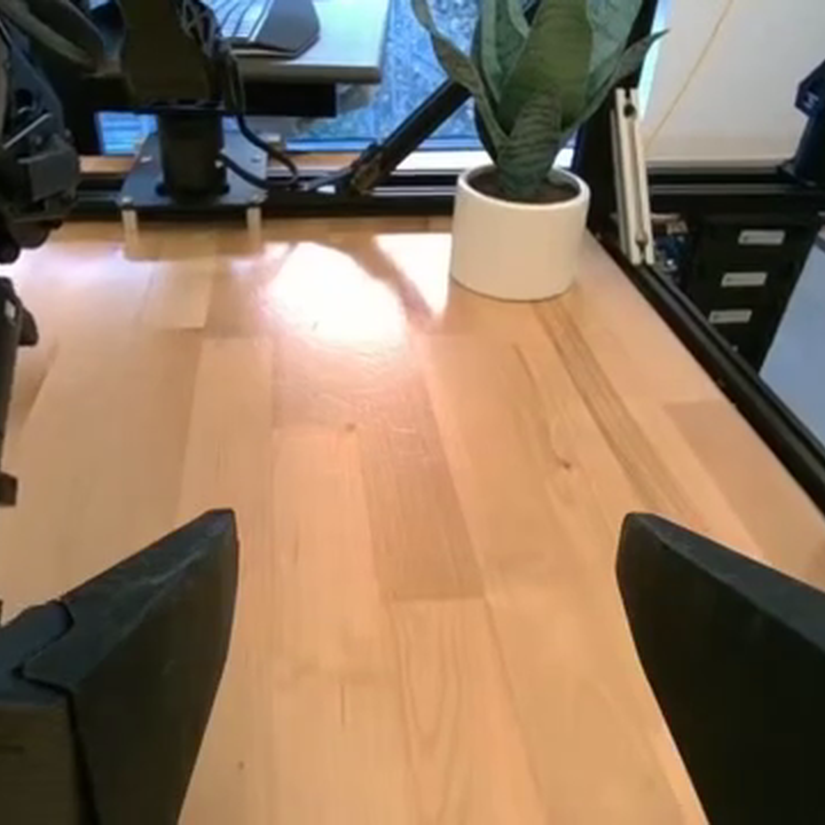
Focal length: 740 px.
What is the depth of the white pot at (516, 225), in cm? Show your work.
True span ≈ 9.4 cm
Edges: (452, 228), (580, 238)
Span in the image = sqrt((580 - 452)^2 + (238 - 228)^2) = 128 px
Depth = focal length * true span / span in the image = 740 * 9.4 / 128 = 54.3 cm
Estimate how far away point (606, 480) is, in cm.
39.7
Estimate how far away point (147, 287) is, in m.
0.558
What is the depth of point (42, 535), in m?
0.354
